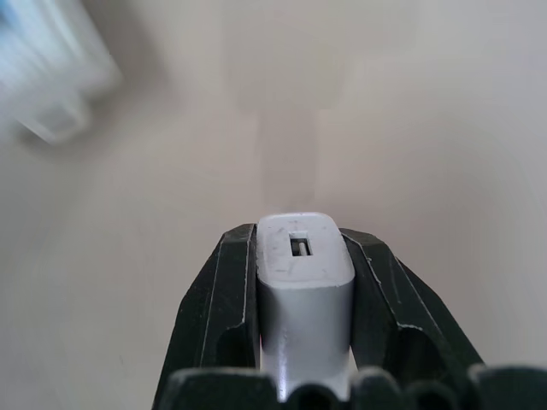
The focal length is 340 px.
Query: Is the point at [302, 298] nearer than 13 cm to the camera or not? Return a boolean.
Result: true
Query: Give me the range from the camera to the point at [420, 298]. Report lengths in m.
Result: 0.064 m
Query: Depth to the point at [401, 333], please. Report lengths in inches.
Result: 2.4 in
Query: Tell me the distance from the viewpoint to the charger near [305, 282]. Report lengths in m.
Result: 0.071 m
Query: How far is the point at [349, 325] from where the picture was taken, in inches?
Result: 3.0 in
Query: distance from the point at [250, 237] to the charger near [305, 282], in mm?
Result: 19 mm
